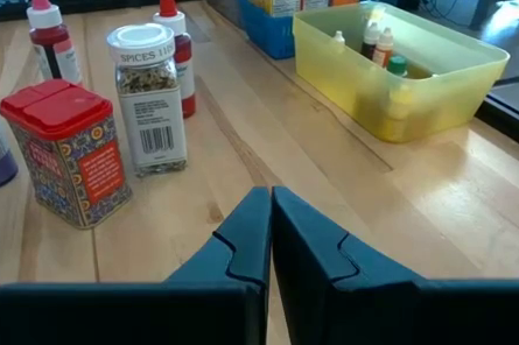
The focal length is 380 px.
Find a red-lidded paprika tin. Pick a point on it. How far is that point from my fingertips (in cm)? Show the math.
Where the fingertips would meet: pixel (278, 209), depth ≈ 10.9 cm
Red-lidded paprika tin: pixel (58, 114), depth ≈ 22.2 cm
Forward = object depth − fingertip depth = 22.2 − 10.9 = 11.3 cm
Right of the fingertips ≈ -11.8 cm
Down from the fingertips ≈ -3.6 cm
Straight-line distance = √(forward² + right² + down²) = √(11.3² + (-11.8)² + (-3.6)²) = 16.7 cm
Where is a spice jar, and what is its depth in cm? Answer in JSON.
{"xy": [141, 43], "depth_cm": 24.2}
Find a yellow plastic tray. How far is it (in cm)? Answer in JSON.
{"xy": [405, 108], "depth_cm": 31.3}
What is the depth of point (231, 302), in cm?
3.4
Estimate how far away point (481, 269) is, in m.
0.230
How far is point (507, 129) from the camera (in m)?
0.344
